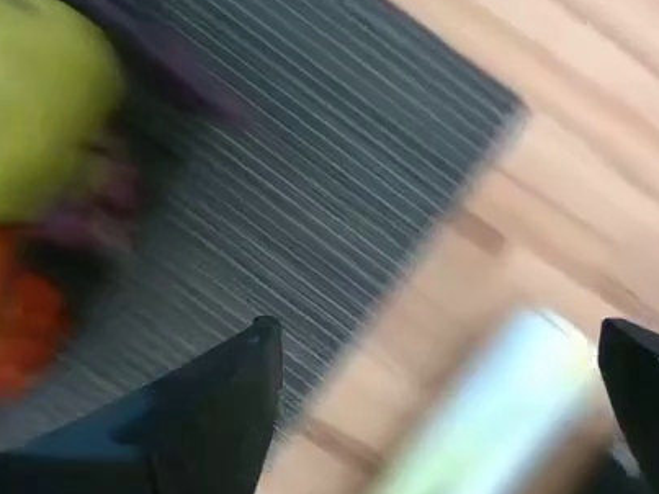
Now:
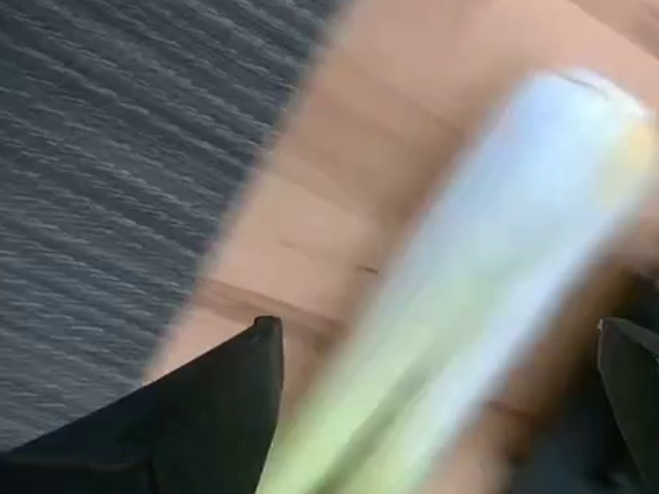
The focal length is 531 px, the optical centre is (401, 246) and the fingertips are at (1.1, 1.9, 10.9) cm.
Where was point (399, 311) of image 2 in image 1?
[427, 449]
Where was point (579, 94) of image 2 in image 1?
[548, 327]
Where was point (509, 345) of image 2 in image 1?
[497, 483]
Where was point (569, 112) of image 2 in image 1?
[539, 338]
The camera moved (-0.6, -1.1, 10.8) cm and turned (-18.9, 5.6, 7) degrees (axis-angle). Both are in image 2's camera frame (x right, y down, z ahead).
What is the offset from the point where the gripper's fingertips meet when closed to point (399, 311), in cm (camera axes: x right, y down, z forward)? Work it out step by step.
In image 1: (427, 449)
Lens distortion: small
Corrected for the turn = (427, 449) rotated by (18.9, -5.6, -7) degrees = (387, 264)
Parallax in y = 264 − 311 = -47 px
Pixels from centre = 264 − 246 = 18 px
Depth = (focal length × move down − pixels from centre × move ahead) ÷ parallax = (531 × (-1.1) − 18 × 10.8) ÷ (-47) = (-584.1 − 194.4) ÷ (-47) = -778.5 ÷ (-47) = 16.6 cm
Right of the camera = (x − centre x) × depth ÷ focal length = (399 − 401) × 16.6 ÷ 531 = -0.1 cm
Down from the camera = (y − centre y) × depth ÷ focal length = (311 − 246) × 16.6 ÷ 531 = 2.0 cm
From the fingertips = (right, down, depth) − fingertips = (-0.1, 2.0, 16.6) − (1.1, 1.9, 10.9) = (-1.2, 0.1, 5.7) cm
Would closing now pinch that exact spot? no
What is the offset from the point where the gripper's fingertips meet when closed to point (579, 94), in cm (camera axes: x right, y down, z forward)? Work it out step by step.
In image 1: (548, 327)
Lens distortion: small
Corrected for the turn = (548, 327) rotated by (18.9, -5.6, -7) degrees = (492, 135)
Parallax in x = 492 − 579 = -87 px
Pixels from centre = 492 − 401 = 91 px
Depth = (focal length × move right − pixels from centre × move ahead) ÷ parallax = (531 × (-0.6) − 91 × 10.8) ÷ (-87) = (-318.6 − 982.8) ÷ (-87) = -1301.4 ÷ (-87) = 15.0 cm
Right of the camera = (x − centre x) × depth ÷ focal length = (579 − 401) × 15.0 ÷ 531 = 5.0 cm
Down from the camera = (y − centre y) × depth ÷ focal length = (94 − 246) × 15.0 ÷ 531 = -4.3 cm
From the fingertips = (right, down, depth) − fingertips = (5.0, -4.3, 15.0) − (1.1, 1.9, 10.9) = (3.9, -6.2, 4.1) cm
Would closing now pinch that exact spot? no
